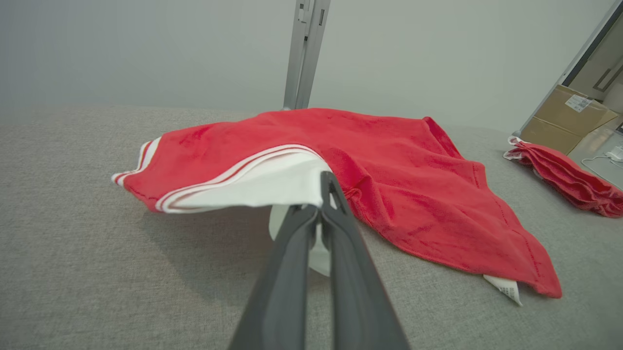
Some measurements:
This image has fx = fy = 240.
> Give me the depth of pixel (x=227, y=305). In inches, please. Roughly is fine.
About 6 inches.
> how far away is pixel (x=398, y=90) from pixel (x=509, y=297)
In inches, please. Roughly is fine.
About 26 inches.
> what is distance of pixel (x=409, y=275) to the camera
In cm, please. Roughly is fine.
About 20 centimetres.
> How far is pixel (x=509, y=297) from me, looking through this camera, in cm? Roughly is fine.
About 20 centimetres.
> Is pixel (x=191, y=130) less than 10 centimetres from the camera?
No.
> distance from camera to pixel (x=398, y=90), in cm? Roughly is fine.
About 75 centimetres.
